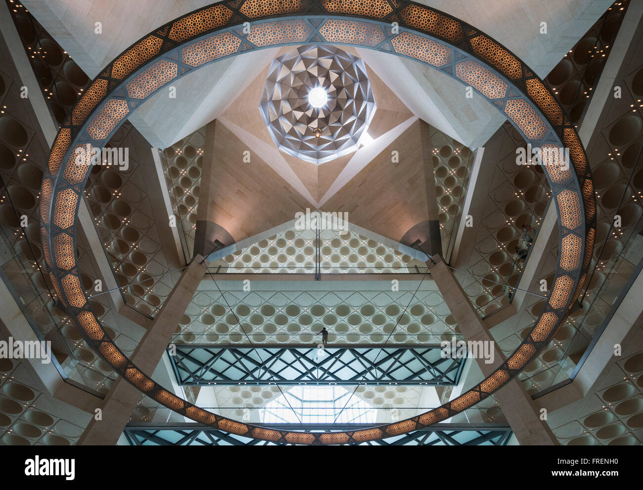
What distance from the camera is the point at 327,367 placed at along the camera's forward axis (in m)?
23.3

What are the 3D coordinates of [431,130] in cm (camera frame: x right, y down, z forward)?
(461, -481, 1862)

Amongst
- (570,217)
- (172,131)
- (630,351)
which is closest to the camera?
(570,217)

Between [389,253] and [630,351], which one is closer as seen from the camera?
[630,351]

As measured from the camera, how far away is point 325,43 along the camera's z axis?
26.5 feet

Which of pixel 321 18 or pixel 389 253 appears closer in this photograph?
pixel 321 18

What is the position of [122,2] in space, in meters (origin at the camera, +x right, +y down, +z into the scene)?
(-4.79, -5.84, 10.73)

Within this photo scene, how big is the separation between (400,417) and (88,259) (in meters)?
12.9

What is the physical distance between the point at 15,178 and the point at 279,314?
12588 millimetres

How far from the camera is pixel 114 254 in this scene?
55.4ft

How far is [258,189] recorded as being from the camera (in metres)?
19.5

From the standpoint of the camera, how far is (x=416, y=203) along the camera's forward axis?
18594mm

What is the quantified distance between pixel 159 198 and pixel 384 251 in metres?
10.3

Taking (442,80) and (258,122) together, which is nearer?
(442,80)

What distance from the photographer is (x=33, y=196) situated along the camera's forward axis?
520 inches

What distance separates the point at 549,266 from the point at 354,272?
8.24m

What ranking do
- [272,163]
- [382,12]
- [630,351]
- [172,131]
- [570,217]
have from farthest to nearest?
[272,163] > [172,131] > [630,351] > [570,217] > [382,12]

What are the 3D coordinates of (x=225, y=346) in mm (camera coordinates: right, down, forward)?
(-4221, 4450, 19594)

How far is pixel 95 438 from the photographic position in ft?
36.7

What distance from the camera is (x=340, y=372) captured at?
931 inches

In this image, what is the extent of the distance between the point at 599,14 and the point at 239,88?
13.5 metres

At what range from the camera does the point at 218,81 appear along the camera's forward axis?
15.0 m
